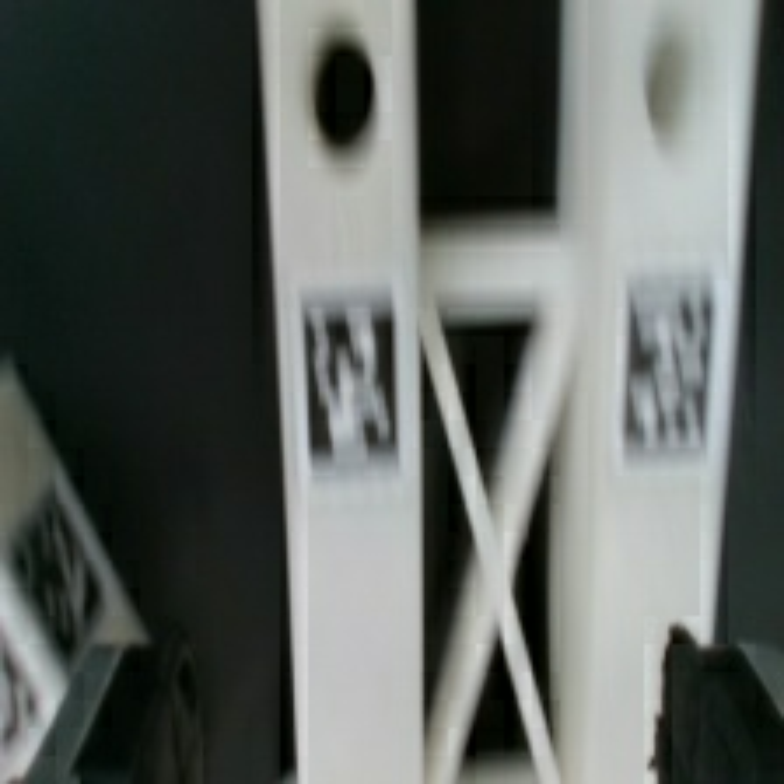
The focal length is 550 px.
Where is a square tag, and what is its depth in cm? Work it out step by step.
Location: (348, 348)
Edges: (310, 388), (394, 385)
Apparent size = sqrt((394 - 310)**2 + (388 - 385)**2) = 84 px
Physical size ~ 1.8 cm
Distance = focal length * physical size / apparent size = 550 * 1.8 / 84 = 11.8 cm
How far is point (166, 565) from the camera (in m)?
0.154
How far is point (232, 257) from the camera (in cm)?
14.3
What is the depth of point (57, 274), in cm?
14.1
